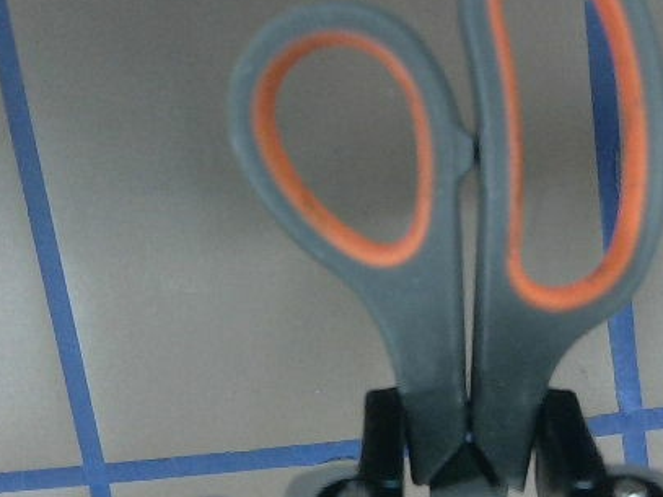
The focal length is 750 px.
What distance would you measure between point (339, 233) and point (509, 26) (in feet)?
0.646

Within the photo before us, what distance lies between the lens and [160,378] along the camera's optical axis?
34.3cm

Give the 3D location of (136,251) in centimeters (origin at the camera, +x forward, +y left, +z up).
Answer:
(33.7, 8.4, -0.1)

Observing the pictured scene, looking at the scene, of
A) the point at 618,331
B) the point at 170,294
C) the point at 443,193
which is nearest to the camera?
the point at 443,193

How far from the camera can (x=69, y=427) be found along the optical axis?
354 mm

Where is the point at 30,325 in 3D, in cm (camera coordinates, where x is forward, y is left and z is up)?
(35.1, 13.3, -3.4)

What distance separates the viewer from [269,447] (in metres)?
0.339

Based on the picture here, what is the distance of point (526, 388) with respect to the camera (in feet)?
0.453

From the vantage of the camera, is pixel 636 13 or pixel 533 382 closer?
pixel 533 382

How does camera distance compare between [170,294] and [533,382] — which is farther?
[170,294]

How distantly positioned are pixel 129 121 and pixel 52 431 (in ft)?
0.474

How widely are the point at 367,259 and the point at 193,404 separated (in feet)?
0.743

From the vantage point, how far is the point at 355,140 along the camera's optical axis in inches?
12.44

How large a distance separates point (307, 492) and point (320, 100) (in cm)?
22.6

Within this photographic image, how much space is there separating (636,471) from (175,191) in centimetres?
25.4

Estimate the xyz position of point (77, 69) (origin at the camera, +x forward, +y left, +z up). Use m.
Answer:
(0.331, 0.106, 0.076)

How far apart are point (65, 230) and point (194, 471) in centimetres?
12.1

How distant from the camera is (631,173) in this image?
0.712ft

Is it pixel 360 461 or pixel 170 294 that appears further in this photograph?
pixel 170 294

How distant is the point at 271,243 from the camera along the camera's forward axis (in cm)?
32.7

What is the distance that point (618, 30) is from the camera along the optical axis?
0.223 meters

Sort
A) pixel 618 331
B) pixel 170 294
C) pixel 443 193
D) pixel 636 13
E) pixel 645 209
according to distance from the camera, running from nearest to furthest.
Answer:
1. pixel 443 193
2. pixel 645 209
3. pixel 636 13
4. pixel 618 331
5. pixel 170 294

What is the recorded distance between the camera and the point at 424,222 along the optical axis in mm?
135
